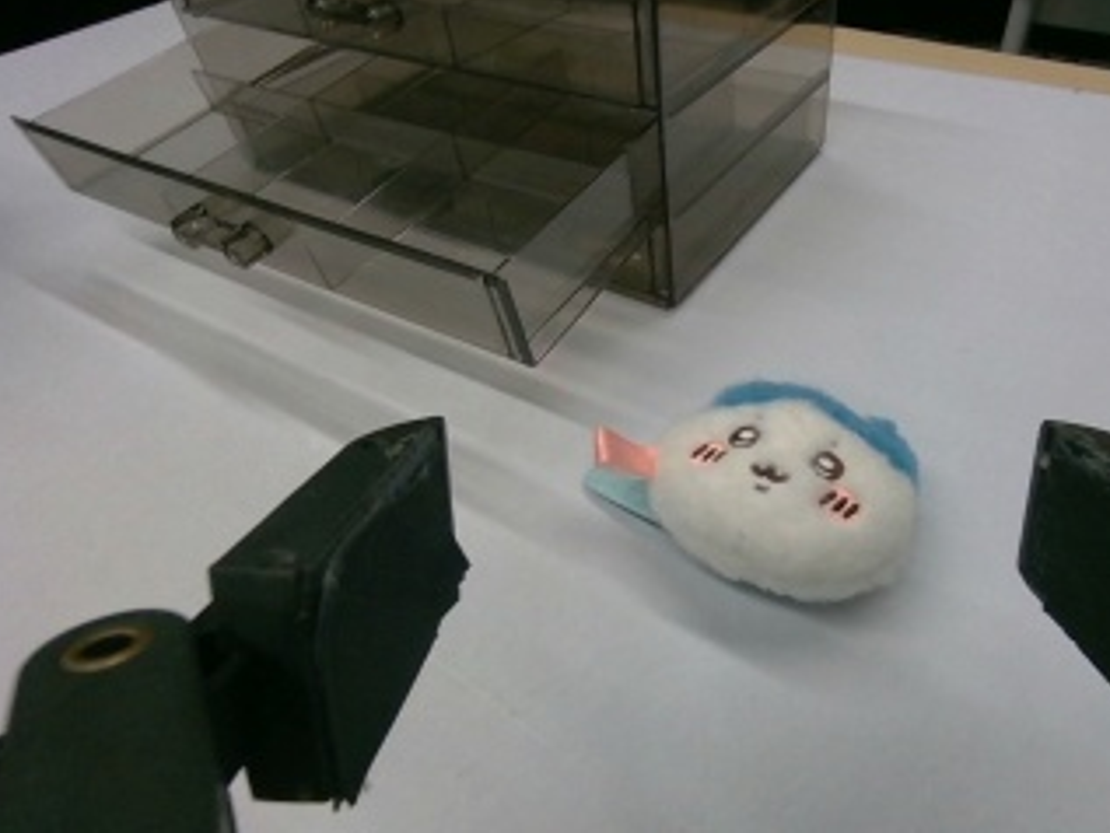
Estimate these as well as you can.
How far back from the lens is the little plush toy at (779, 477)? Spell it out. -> Seventeen centimetres
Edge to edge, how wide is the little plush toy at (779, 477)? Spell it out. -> Six centimetres
